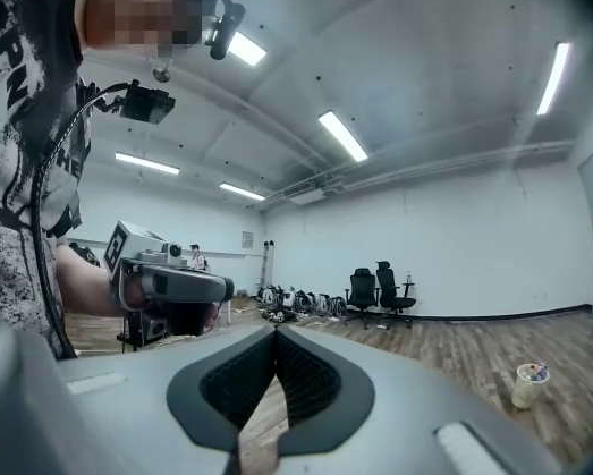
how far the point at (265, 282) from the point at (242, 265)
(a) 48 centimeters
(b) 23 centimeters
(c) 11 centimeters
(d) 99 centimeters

(d) 99 centimeters

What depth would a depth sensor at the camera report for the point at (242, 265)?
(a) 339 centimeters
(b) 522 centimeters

(b) 522 centimeters

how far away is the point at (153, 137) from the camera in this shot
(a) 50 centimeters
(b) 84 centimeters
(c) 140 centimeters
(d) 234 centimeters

(d) 234 centimeters

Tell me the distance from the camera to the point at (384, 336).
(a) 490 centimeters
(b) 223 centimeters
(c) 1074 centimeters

(b) 223 centimeters

